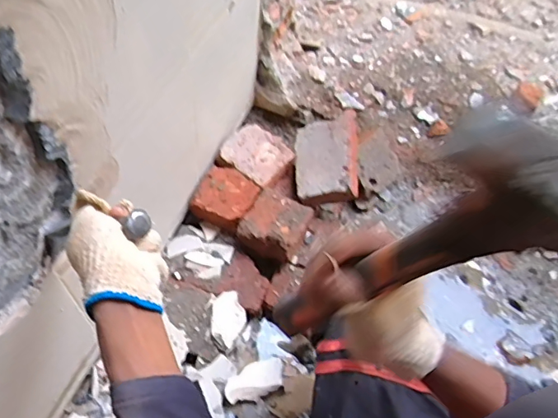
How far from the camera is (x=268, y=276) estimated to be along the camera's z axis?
2.915 feet

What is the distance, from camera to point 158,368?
0.375m

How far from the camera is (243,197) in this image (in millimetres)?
884

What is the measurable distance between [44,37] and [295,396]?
63.6 centimetres

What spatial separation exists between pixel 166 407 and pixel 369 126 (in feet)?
2.818

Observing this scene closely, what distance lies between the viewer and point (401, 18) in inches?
51.31

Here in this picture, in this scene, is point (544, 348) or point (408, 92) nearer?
point (544, 348)

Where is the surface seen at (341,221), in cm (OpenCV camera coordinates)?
(12.4, 2.6, 99.1)

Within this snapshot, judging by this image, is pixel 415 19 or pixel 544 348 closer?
pixel 544 348

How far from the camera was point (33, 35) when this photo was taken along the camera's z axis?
381 mm

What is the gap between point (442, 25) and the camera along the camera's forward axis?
1294mm

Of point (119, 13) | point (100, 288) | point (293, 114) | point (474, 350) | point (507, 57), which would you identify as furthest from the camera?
point (507, 57)

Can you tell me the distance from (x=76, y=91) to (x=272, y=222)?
0.465 meters

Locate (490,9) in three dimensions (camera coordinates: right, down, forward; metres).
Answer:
(0.565, -0.537, 1.360)

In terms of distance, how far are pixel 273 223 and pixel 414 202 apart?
35.0 cm

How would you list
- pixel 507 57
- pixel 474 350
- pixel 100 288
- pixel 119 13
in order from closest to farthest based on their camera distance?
pixel 100 288
pixel 119 13
pixel 474 350
pixel 507 57

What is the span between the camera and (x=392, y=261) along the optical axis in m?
0.308

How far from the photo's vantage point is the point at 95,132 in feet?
1.678

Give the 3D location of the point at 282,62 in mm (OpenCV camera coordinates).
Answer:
(6, -309, 1031)

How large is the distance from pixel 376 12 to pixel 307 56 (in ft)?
0.990

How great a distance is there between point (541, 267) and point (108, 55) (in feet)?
2.691

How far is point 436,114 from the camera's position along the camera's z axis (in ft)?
3.654

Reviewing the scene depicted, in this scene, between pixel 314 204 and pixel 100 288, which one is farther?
pixel 314 204
